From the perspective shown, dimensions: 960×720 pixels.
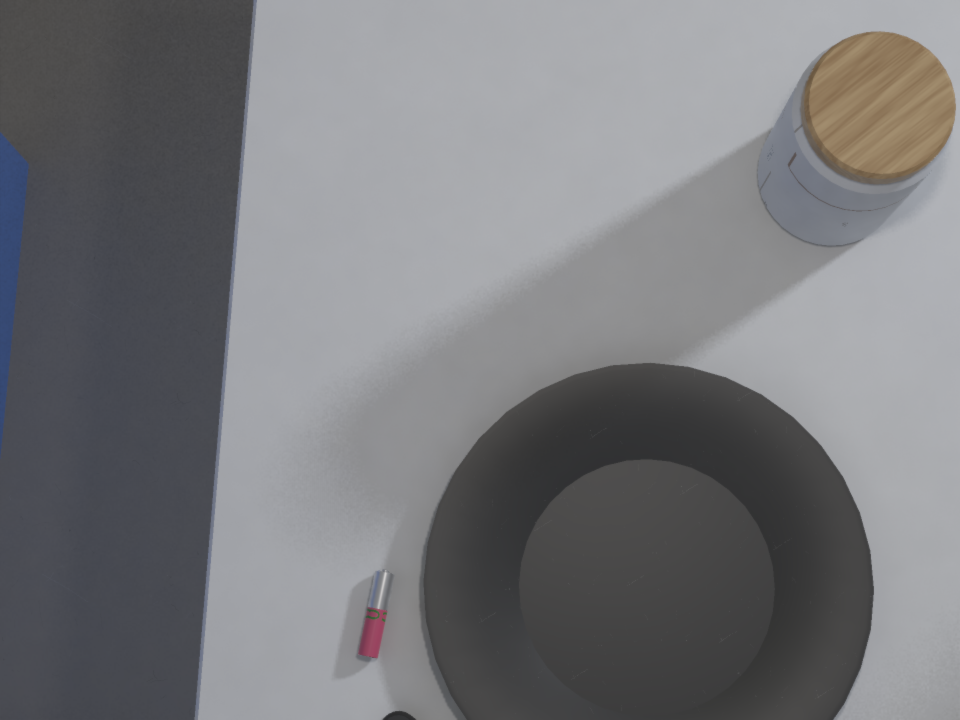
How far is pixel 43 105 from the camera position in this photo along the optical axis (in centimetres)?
178.8

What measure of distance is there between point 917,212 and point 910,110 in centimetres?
15.5

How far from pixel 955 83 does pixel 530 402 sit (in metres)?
0.29

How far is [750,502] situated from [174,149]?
2.679ft

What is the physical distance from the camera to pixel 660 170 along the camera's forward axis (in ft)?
3.74

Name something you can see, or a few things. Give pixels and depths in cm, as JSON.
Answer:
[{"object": "jar", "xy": [856, 137], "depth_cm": 99.0}, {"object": "battery", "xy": [376, 613], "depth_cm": 109.8}]

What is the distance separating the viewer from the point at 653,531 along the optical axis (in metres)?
1.11

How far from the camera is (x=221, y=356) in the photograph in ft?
5.77

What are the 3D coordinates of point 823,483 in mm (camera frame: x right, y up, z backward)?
(176, -63, -1103)

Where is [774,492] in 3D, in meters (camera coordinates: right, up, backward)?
(0.152, -0.068, -1.108)

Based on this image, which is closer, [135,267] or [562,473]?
[562,473]

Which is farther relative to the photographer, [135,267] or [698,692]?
[135,267]

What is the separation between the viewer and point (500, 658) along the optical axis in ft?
3.59

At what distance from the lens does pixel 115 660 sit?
1.72 meters

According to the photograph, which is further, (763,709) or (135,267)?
(135,267)

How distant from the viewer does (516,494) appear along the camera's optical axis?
1.11m

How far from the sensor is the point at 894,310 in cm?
113.1

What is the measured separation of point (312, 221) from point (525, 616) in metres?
0.24
